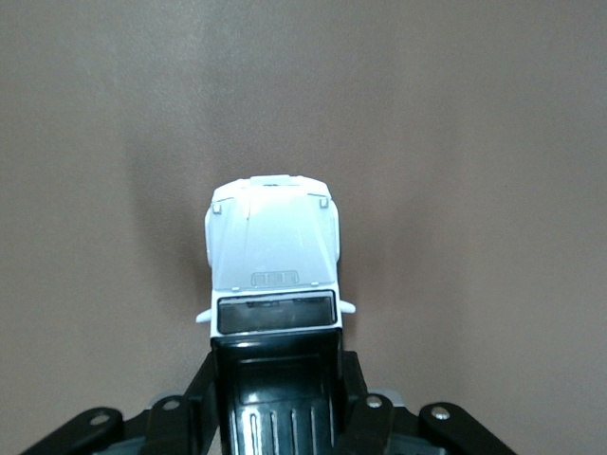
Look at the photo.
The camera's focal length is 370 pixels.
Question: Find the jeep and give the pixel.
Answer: (273, 256)

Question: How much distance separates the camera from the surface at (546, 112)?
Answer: 171 mm

